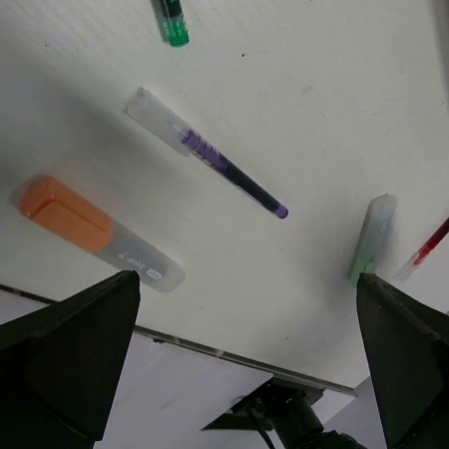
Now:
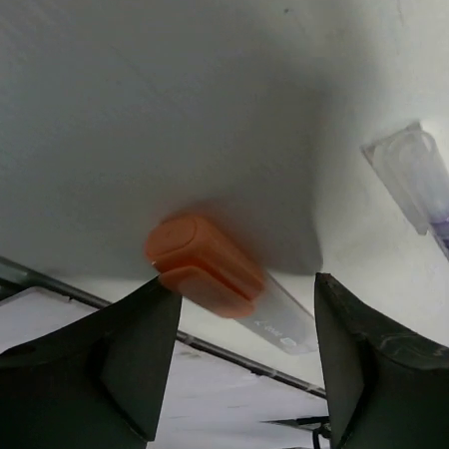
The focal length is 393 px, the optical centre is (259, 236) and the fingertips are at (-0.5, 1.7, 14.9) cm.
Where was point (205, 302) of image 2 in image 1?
[72, 237]
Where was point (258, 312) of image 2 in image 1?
[117, 245]
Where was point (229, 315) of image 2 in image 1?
[93, 249]
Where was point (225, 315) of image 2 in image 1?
[90, 249]
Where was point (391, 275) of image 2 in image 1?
[193, 198]
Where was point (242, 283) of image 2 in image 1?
[94, 218]
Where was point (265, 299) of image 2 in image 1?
[117, 233]
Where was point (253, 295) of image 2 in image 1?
[107, 228]
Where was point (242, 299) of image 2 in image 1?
[100, 231]
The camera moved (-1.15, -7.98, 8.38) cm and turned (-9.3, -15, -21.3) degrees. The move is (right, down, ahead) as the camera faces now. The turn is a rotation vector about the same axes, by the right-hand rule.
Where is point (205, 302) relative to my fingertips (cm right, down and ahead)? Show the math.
Same point in image 1: (72, 237)
Lens distortion: small
With the camera's turn undone = (72, 237) rotated by (9.3, 15, 21.3) degrees = (204, 130)
Shift in y = 130 - 302 = -172 px
Pixels from centre = 130 - 236 = -106 px
Depth = (focal length * move down - pixels from centre * move ahead) / shift = (393 * (-7.98) - (-106) * 8.38) / (-172) = (-3136.14 - (-888.28)) / (-172) = -2247.86 / (-172) = 13.1 cm
Right of the camera = (x - centre x) * depth / focal length = (205 - 259) * 13.1 / 393 = -1.8 cm
Down from the camera = (y - centre y) * depth / focal length = (302 - 236) * 13.1 / 393 = 2.2 cm
Offset = (right, down, depth) - fingertips = (-1.8, 2.2, 13.1) - (-0.5, 1.7, 14.9) = (-1.3, 0.5, -1.8) cm
Is that point where the fingertips would close? maybe
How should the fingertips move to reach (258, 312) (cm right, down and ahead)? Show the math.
Same point in image 1: (117, 245)
Lens distortion: small
With the camera's turn undone = (117, 245) rotated by (9.3, 15, 21.3) degrees = (240, 151)
Shift in y = 151 - 312 = -161 px
Pixels from centre = 151 - 236 = -85 px
Depth = (focal length * move down - pixels from centre * move ahead) / shift = (393 * (-7.98) - (-85) * 8.38) / (-161) = (-3136.14 - (-712.3)) / (-161) = -2423.84 / (-161) = 15.1 cm
Right of the camera = (x - centre x) * depth / focal length = (258 - 259) * 15.1 / 393 = 0.0 cm
Down from the camera = (y - centre y) * depth / focal length = (312 - 236) * 15.1 / 393 = 2.9 cm
Offset = (right, down, depth) - fingertips = (0.0, 2.9, 15.1) - (-0.5, 1.7, 14.9) = (0.5, 1.2, 0.2) cm
Is that point where the fingertips would close? yes
